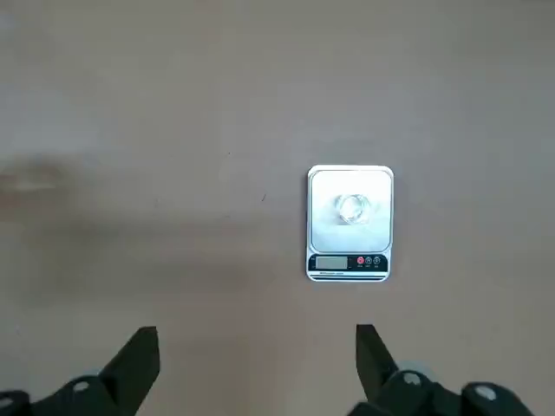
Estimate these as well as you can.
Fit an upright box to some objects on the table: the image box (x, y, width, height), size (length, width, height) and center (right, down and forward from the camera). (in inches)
- white digital scale: [306, 165, 88, 117], [7.9, 5.7, 1.4], [4.8, 1.1, 22.9] in

